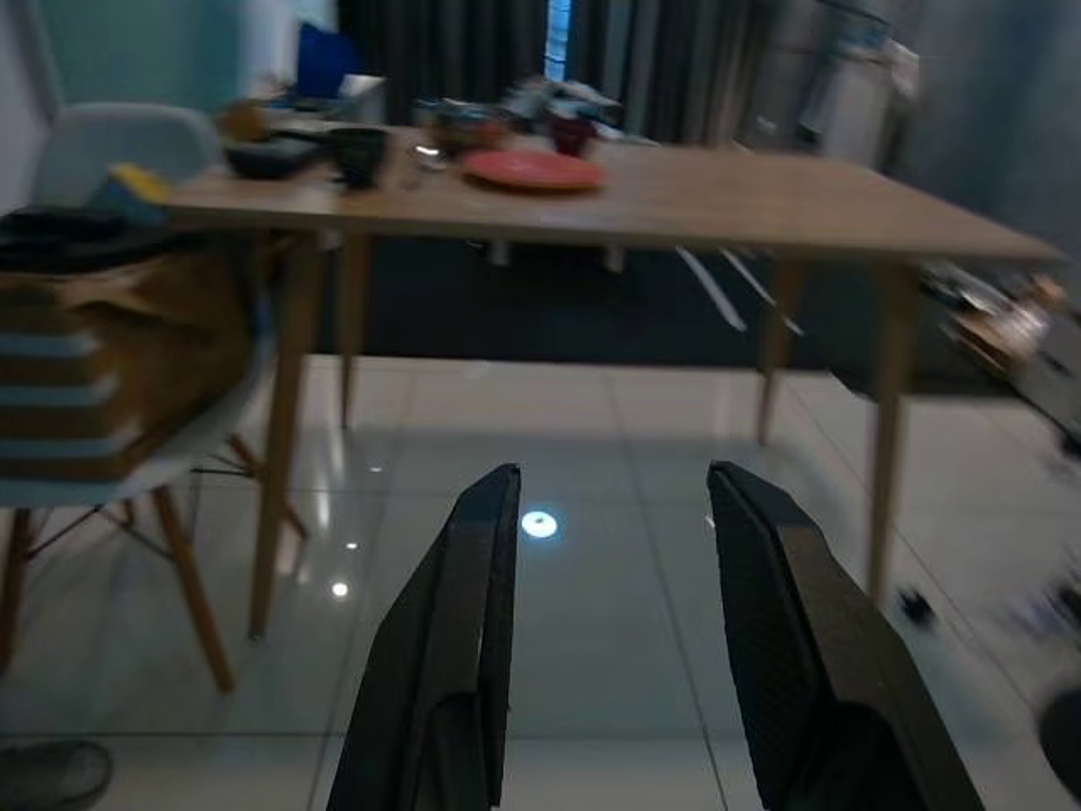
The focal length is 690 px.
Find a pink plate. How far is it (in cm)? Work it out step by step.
Pixel: (537, 169)
Endpoints: (464, 164), (604, 175)
Apparent size = √((604 − 464)² + (175 − 164)²) = 140 px
Actual size ≈ 20.0 cm
Distance = focal length × actual size ÷ apparent size = 690 × 20.0 ÷ 140 = 98.6 cm
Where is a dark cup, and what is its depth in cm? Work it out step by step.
Pixel: (358, 147)
Endpoints: (333, 157), (384, 157)
Apparent size = 384 − 333 = 51 px
Actual size ≈ 6.3 cm
Distance = focal length × actual size ÷ apparent size = 690 × 6.3 ÷ 51 = 85.2 cm
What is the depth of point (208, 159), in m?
1.008
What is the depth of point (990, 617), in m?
1.276
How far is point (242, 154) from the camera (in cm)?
88.7
